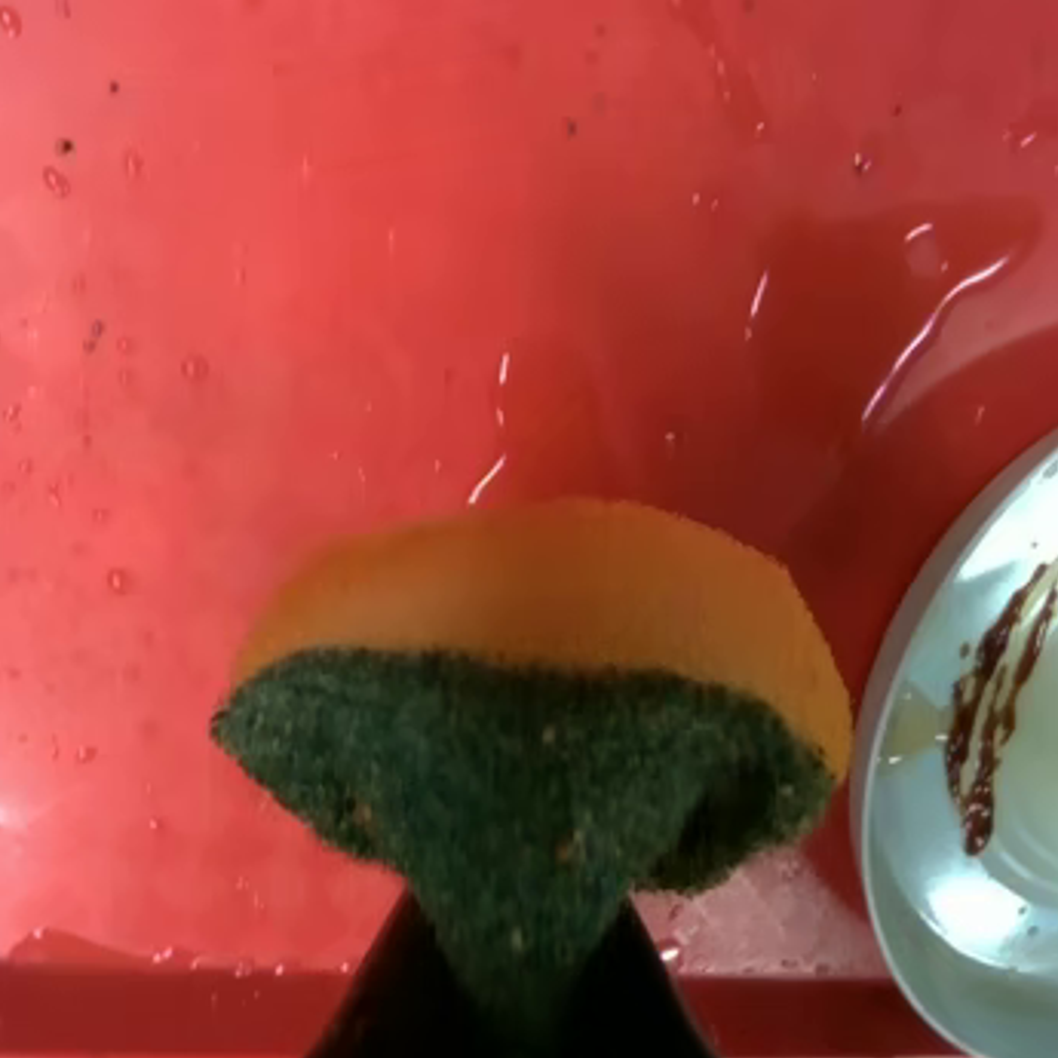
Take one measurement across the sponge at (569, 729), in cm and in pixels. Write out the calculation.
Actual size ~ 4.1 cm
Opposite edges: (385, 535), (714, 882)
Size in the image = sqrt((714 - 385)**2 + (882 - 535)**2) = 478 px
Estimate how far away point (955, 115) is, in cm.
19.6
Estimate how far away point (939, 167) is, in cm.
19.8
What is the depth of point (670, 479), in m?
0.203
